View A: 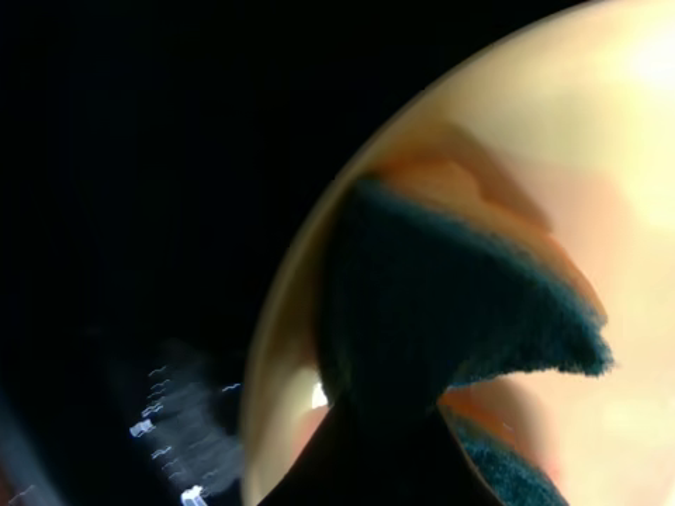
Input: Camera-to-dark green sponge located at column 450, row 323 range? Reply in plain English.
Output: Looks like 8.5 cm.
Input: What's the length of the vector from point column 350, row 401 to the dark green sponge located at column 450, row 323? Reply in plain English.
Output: The distance is about 2.4 cm.
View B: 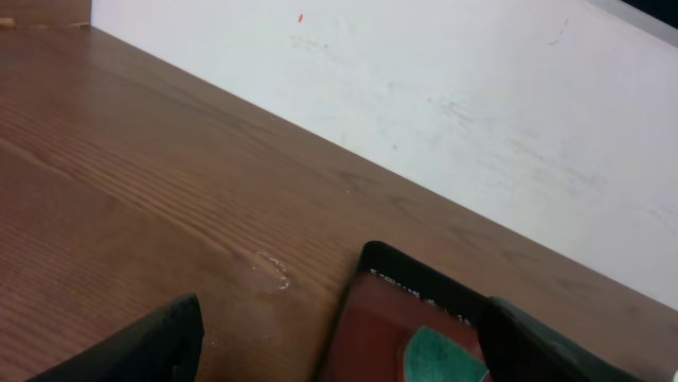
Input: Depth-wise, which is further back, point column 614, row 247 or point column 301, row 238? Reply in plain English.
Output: Probably point column 614, row 247.
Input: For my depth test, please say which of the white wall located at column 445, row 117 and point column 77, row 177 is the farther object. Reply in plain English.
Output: Farther: the white wall located at column 445, row 117
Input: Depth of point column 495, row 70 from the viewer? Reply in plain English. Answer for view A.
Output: Depth: 8.8 cm.
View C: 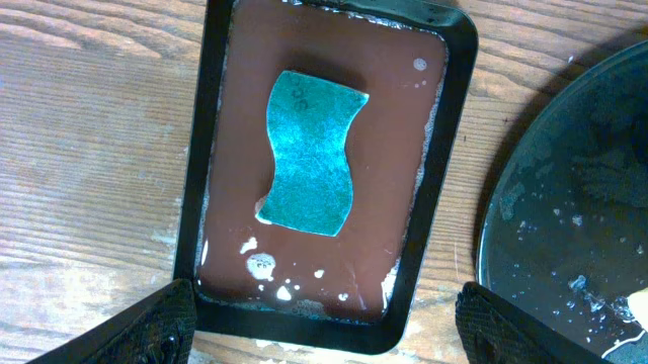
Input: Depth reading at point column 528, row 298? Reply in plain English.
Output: Roughly 30.0 cm from the viewpoint.
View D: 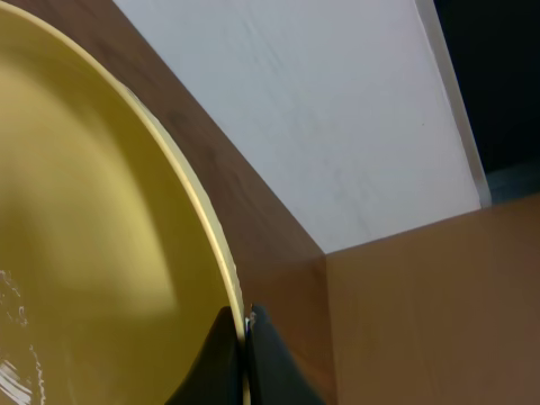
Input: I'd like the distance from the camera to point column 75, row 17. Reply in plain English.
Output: Looks like 42.7 cm.
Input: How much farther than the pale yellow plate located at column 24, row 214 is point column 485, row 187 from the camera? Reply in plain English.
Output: 68.9 cm farther.
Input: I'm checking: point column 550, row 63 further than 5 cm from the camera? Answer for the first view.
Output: Yes.
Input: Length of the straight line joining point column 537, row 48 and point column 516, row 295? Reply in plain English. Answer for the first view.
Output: Looks like 5.0 cm.
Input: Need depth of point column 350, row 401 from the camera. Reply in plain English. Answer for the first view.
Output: About 8.4 cm from the camera.
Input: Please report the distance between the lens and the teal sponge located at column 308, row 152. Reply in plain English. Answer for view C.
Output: 24.4 cm from the camera.
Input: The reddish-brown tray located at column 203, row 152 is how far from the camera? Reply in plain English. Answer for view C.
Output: The reddish-brown tray located at column 203, row 152 sits about 24.8 cm away.
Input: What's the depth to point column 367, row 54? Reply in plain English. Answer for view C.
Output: 25.6 cm, roughly.
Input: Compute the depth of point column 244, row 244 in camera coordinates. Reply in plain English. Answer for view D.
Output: 60.5 cm or so.
